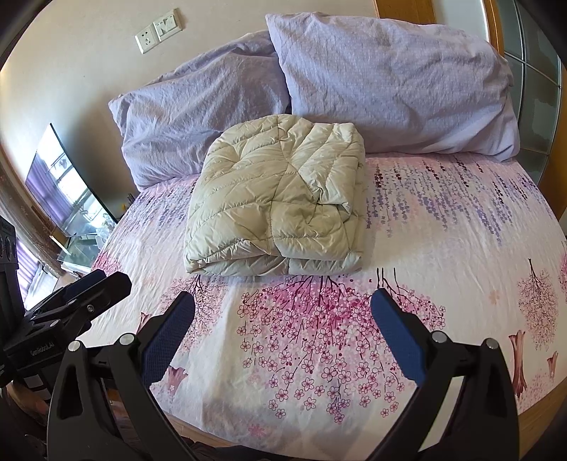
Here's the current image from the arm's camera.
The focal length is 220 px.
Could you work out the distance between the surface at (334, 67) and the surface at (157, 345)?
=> 18.3in
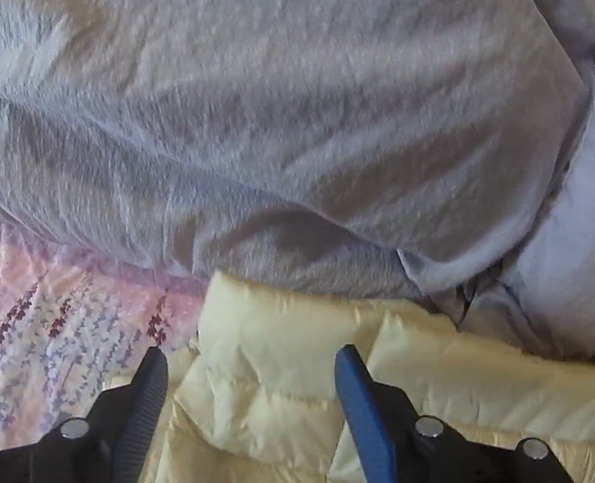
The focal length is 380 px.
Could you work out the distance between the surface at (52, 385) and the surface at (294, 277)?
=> 7.9in
